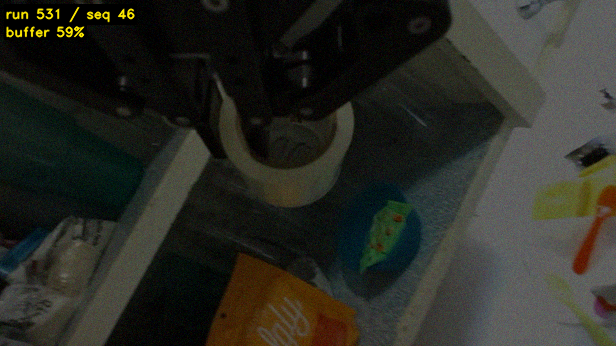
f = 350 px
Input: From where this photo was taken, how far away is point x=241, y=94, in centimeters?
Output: ~10.4 centimeters
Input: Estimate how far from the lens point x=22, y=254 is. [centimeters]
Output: ~33.1 centimeters
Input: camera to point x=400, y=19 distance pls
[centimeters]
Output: ~8.2 centimeters
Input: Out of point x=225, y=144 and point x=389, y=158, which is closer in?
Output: Point x=225, y=144
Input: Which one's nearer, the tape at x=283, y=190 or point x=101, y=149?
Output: The tape at x=283, y=190
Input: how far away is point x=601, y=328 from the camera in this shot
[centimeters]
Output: ~53.8 centimeters
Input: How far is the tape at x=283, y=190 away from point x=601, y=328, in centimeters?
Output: ~64.0 centimeters
